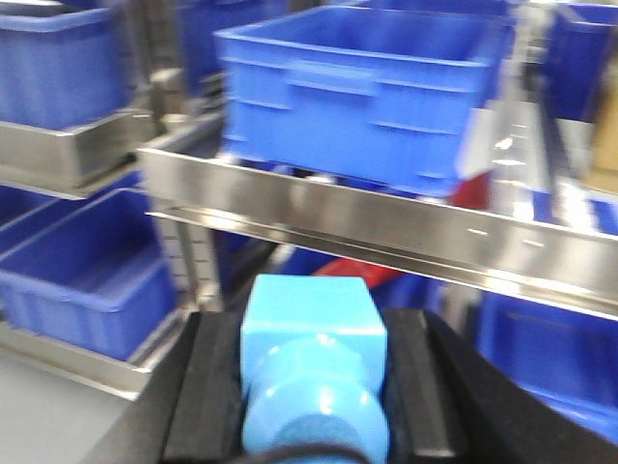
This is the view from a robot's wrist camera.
In camera coordinates, the spot at pixel (x=100, y=279) has a depth of 127.0 centimetres.
Between the spot at pixel (x=152, y=134) and the light-blue block located at (x=311, y=313), the one that comes first in depth is the light-blue block located at (x=311, y=313).
Between the spot at pixel (x=28, y=290) and the spot at pixel (x=242, y=179), the one closer to the camera is the spot at pixel (x=242, y=179).
